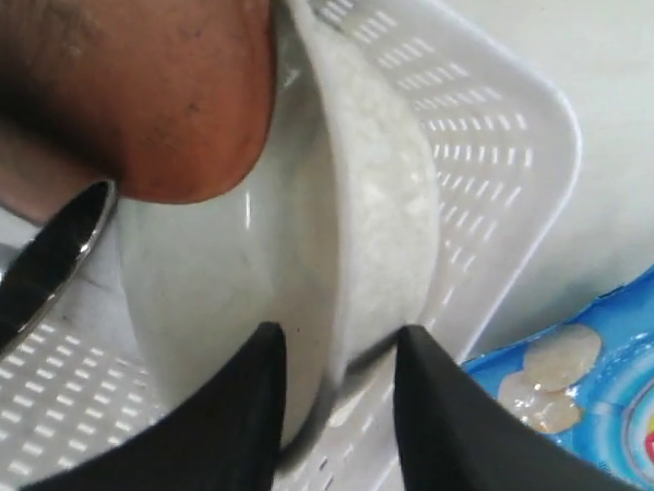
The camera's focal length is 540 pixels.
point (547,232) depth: 21.4 centimetres
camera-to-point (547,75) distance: 19.9 centimetres
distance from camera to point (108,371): 19.0 centimetres
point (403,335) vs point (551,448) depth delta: 3.9 centimetres
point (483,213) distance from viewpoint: 20.6 centimetres
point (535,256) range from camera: 21.6 centimetres
